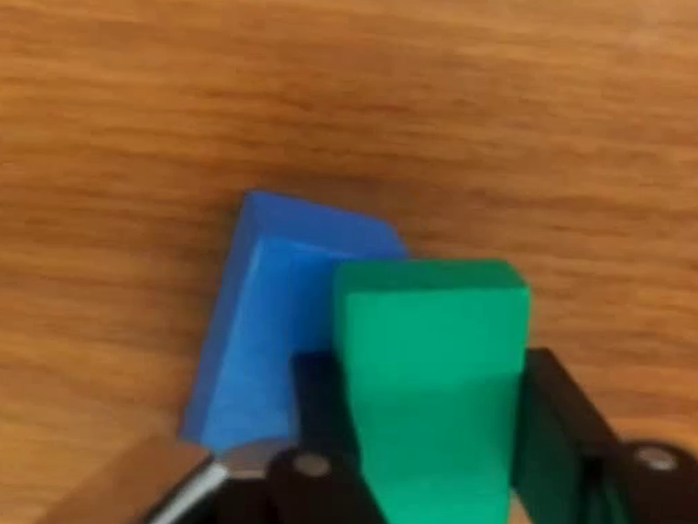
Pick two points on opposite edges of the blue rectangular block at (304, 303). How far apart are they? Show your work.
Real size ≈ 4.5 cm
Endpoints: (267, 440), (330, 207)
Apparent size = √((330 - 267)² + (440 - 207)²) = 241 px
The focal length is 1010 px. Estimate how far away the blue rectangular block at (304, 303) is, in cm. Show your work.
Depth = focal length × real size / apparent size = 1010 × 4.5 / 241 = 18.9 cm
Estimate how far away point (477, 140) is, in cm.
20.0
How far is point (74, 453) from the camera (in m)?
0.22
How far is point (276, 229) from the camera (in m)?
0.18
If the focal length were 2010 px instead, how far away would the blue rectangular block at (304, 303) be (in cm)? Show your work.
Depth = focal length × real size / apparent size = 2010 × 4.5 / 241 = 37.5 cm
